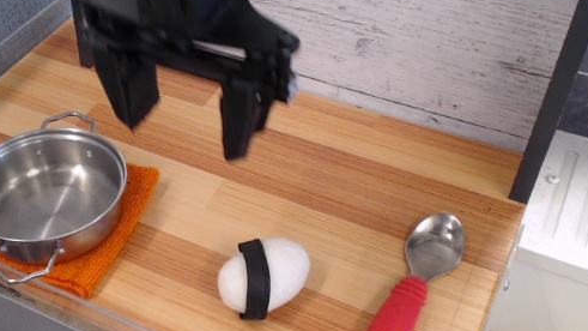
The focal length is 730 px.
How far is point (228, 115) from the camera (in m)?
0.31
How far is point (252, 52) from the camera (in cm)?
28.5
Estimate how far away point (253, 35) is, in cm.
28.8
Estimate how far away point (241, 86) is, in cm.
29.3
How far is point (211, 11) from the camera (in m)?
0.29
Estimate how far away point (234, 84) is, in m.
0.29
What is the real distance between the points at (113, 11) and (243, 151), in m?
0.08
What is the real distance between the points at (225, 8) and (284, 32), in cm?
2.8
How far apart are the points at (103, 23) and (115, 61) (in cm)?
1.7
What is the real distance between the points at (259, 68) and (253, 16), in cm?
2.2
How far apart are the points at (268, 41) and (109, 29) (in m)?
0.07
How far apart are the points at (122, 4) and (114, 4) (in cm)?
0.4
